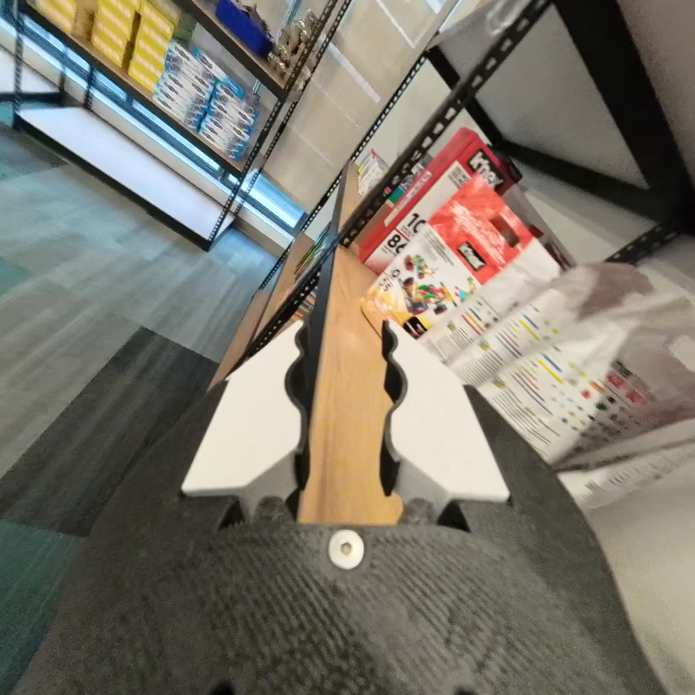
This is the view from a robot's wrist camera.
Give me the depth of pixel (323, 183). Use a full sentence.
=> The estimated depth of pixel (323, 183) from the camera is 246 cm.
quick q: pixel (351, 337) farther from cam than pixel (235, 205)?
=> Nope
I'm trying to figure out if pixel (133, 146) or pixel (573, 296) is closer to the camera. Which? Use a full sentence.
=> Between pixel (133, 146) and pixel (573, 296), the lens is nearest to pixel (573, 296).
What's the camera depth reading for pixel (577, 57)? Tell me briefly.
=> Looking through the camera, pixel (577, 57) is about 57 cm away.
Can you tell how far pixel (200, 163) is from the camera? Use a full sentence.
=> The distance between the camera and pixel (200, 163) comes out to 251 cm.
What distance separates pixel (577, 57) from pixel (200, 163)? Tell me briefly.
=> Pixel (577, 57) and pixel (200, 163) sit about 278 cm from each other.
